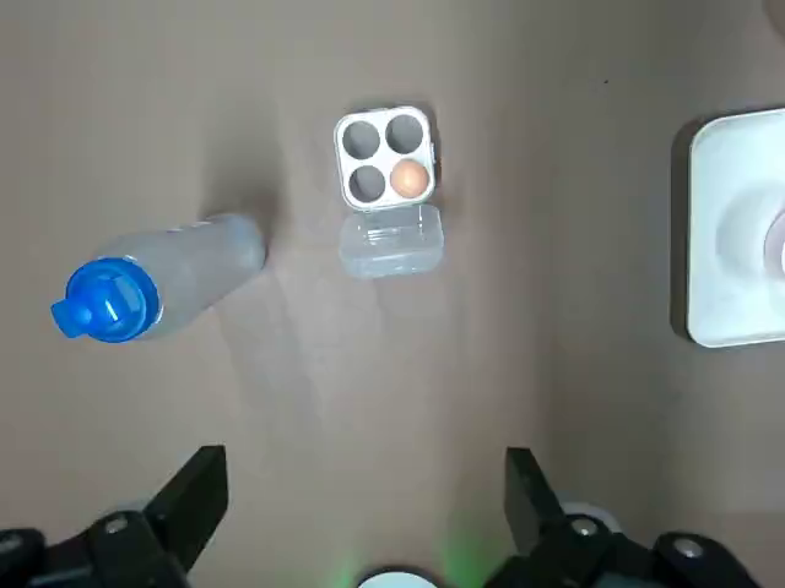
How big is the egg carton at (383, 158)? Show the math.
Real size ~ 10.6 cm
Endpoints: (337, 165), (434, 151)
Size in pixels = sqrt((434 - 337)**2 + (165 - 151)**2) = 98 px
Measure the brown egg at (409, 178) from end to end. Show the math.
Real size ~ 4.0 cm
Endpoints: (396, 165), (423, 192)
Size in pixels = sqrt((423 - 396)**2 + (192 - 165)**2) = 38 px
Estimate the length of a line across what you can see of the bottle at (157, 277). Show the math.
Real size ~ 8.2 cm
Endpoints: (148, 233), (170, 332)
Size in pixels = sqrt((170 - 148)**2 + (332 - 233)**2) = 101 px
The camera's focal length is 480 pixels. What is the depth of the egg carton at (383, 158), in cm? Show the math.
Depth = focal length * real size / size in pixels = 480 * 10.6 / 98 = 51.9 cm
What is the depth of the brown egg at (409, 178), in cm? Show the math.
Depth = focal length * real size / size in pixels = 480 * 4.0 / 38 = 50.5 cm
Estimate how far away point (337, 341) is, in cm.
60.1
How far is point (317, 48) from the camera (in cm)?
51.6
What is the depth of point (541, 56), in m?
0.510
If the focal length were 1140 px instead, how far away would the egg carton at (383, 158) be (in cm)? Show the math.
Depth = focal length * real size / size in pixels = 1140 * 10.6 / 98 = 123.3 cm
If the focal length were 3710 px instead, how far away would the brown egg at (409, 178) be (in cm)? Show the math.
Depth = focal length * real size / size in pixels = 3710 * 4.0 / 38 = 390.5 cm
